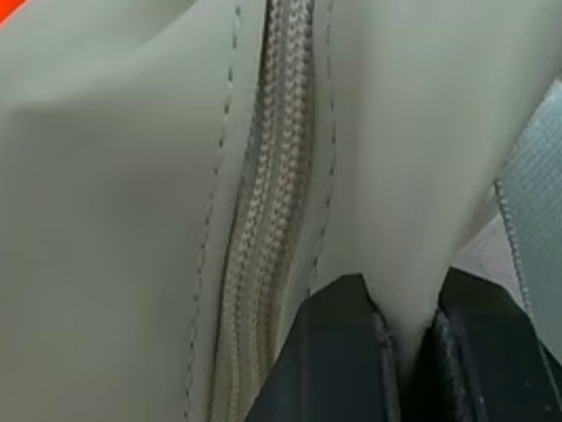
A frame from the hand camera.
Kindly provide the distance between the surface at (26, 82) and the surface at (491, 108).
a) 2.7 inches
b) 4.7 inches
a)
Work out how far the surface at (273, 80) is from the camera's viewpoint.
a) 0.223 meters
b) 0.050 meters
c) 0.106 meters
c)
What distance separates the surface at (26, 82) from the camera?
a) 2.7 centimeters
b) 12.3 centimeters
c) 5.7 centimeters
b)
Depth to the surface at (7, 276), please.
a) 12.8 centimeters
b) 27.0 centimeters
a)
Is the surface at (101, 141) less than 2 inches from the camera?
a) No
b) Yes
a)
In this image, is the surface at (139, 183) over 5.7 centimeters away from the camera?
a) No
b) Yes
b)
